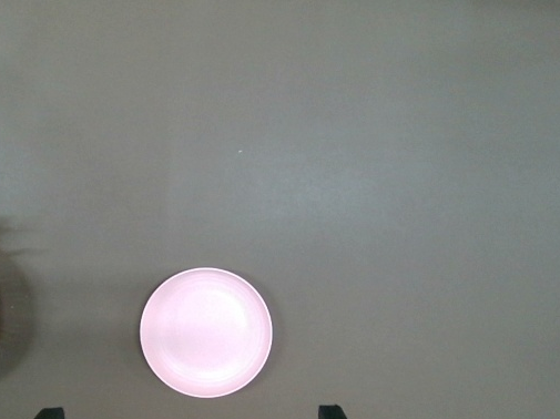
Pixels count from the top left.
Could you tell me the width of the pink plate in centimeters? Round it.
20
